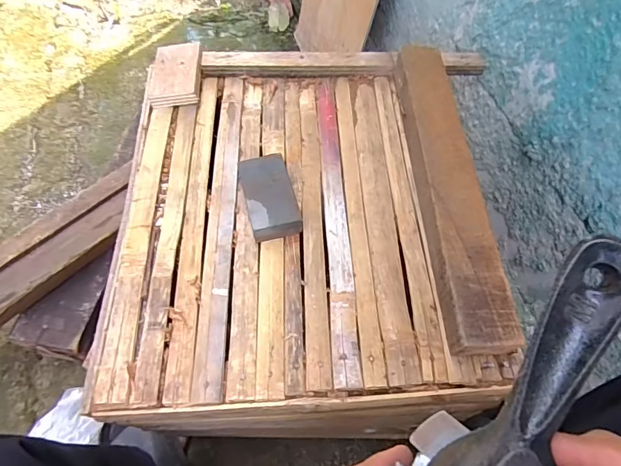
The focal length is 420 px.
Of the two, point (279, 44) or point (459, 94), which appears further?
point (279, 44)

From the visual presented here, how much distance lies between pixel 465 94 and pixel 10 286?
786 mm

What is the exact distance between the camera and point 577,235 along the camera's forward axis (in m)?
0.534

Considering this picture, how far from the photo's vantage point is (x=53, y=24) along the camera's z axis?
1213 mm

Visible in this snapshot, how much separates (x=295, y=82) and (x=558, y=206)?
383mm

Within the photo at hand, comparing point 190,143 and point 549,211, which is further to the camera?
point 549,211

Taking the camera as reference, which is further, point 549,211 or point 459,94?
point 459,94

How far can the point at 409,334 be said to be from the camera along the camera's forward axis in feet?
1.243

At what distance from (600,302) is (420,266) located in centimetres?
27.4

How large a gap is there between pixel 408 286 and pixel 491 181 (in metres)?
0.366

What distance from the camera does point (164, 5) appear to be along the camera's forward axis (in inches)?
51.07

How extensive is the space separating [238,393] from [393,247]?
7.91 inches

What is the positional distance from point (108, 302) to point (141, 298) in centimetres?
3.0

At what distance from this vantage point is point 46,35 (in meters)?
1.183

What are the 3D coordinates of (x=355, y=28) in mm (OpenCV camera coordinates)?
(93, -424, 868)

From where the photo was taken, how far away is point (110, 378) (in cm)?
34.7

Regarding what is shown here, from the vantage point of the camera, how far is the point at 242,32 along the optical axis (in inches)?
48.36

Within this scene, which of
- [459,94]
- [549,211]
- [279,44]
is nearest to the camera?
[549,211]

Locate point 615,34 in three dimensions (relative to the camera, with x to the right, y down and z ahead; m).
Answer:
(0.308, -0.200, 0.421)

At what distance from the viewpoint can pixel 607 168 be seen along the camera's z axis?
47.0cm

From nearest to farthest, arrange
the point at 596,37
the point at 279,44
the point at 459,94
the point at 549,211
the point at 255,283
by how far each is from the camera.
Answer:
the point at 255,283 < the point at 596,37 < the point at 549,211 < the point at 459,94 < the point at 279,44

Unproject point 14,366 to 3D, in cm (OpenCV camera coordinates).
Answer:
(-51.0, 23.0, 72.2)

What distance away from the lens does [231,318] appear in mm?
382
